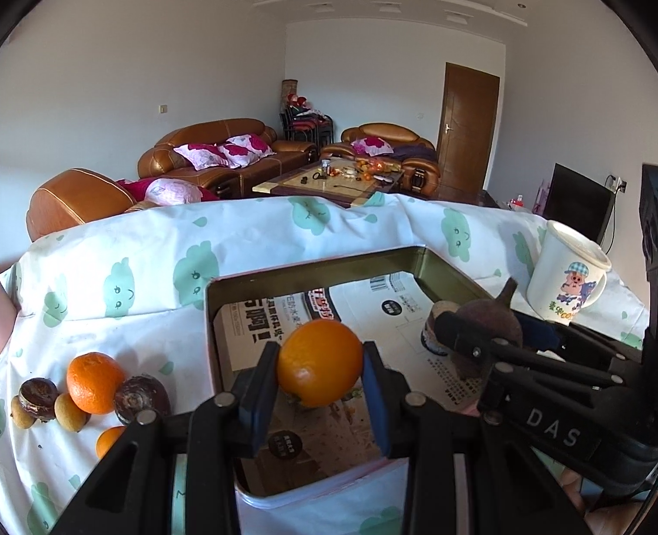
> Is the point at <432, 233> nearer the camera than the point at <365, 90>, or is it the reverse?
the point at <432, 233>
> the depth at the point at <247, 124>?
2.94 m
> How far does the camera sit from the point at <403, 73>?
3.20 m
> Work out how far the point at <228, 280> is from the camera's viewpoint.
0.18 m
